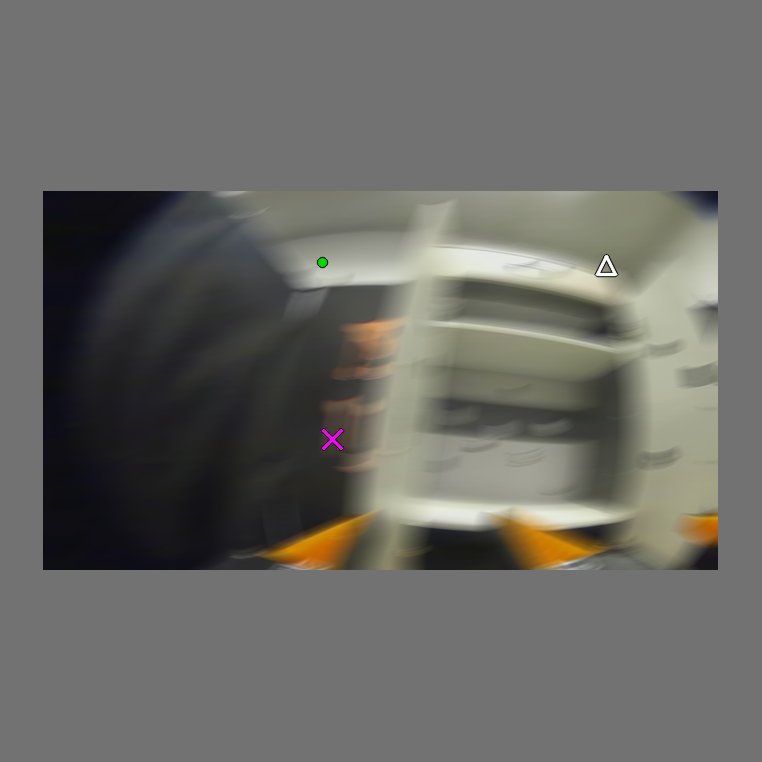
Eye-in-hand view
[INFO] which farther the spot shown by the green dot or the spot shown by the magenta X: The spot shown by the green dot
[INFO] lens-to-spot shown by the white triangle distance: 1234 mm
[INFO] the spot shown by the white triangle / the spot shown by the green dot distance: 2629 mm
